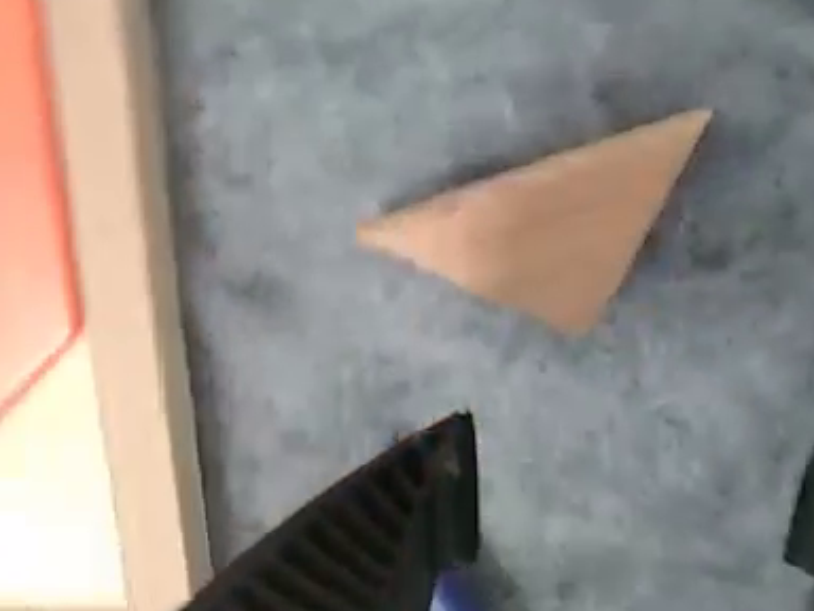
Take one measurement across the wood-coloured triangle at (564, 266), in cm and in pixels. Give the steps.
True size ≈ 2.3 cm
Edge pixels: (530, 163), (585, 329)
Apparent size = √((585 − 530)² + (329 − 163)²) = 175 px
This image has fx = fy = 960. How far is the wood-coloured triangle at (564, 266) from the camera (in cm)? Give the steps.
Depth = focal length × true size ÷ apparent size = 960 × 2.3 ÷ 175 = 12.6 cm
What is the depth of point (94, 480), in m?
0.145
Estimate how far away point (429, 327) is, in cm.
13.8
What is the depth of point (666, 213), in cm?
13.0
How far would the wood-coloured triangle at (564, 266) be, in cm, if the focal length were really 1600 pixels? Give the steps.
Depth = focal length × true size ÷ apparent size = 1600 × 2.3 ÷ 175 = 21.0 cm
